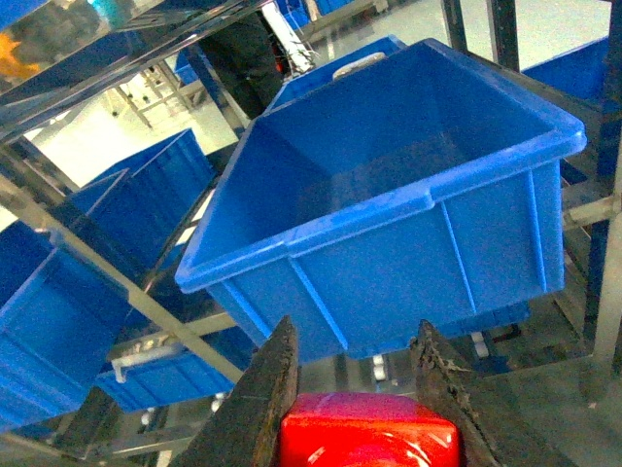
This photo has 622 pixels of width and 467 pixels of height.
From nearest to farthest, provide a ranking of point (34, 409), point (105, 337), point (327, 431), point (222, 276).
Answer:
point (327, 431)
point (222, 276)
point (34, 409)
point (105, 337)

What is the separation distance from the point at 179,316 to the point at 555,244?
532 millimetres

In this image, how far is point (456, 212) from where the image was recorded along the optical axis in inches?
12.41

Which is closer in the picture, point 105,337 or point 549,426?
point 105,337

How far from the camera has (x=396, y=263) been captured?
34.5 centimetres

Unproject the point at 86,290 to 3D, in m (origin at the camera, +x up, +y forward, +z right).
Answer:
(-0.083, 0.641, -0.388)

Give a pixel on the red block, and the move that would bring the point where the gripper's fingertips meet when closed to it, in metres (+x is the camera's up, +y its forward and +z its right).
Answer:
[369,439], offset (-0.012, -0.033, 0.000)

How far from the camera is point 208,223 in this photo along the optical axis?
0.44 m

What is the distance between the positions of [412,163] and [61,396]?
0.67 metres

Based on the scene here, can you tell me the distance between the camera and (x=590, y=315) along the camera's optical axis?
699mm

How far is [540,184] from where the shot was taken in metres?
0.30

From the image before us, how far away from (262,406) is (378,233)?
0.27 m

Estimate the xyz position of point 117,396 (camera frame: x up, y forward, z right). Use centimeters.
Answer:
(-41.9, 103.3, -54.6)

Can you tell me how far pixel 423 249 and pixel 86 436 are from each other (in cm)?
118.3

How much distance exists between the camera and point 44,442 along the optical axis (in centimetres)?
95.0

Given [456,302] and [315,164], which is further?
[315,164]

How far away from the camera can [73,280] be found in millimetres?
621

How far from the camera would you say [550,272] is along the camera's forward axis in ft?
1.16
